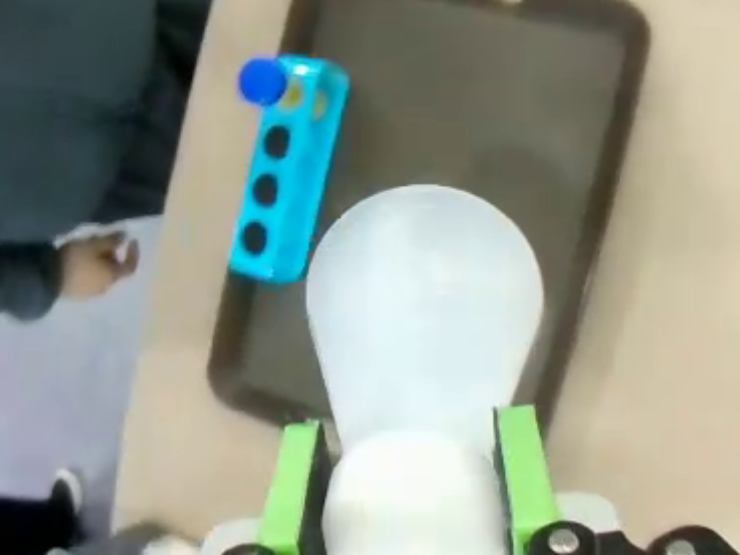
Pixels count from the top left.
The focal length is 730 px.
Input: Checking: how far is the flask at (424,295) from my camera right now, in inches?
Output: ~7.8 in
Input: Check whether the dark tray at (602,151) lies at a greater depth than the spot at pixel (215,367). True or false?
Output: false
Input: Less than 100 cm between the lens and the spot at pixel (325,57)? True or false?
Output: true
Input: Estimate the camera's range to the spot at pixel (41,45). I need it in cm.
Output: ~54.9 cm
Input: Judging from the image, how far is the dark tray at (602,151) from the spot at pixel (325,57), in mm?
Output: ~238 mm
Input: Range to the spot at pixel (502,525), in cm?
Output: ~13.2 cm
